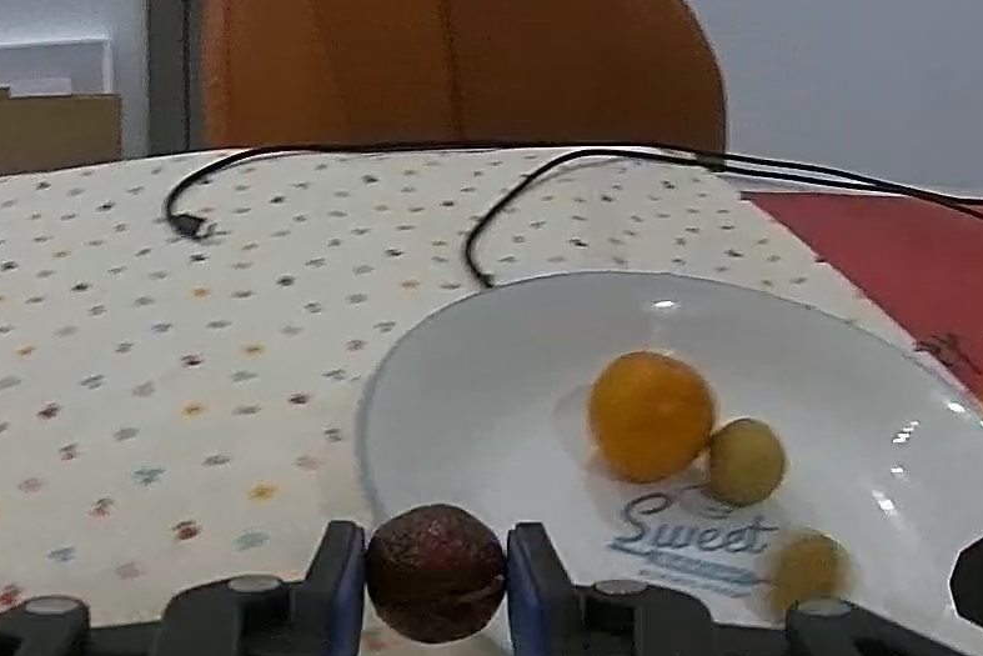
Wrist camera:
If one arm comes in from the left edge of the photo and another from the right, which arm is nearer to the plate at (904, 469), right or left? right
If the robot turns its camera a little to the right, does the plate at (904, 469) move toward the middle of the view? yes
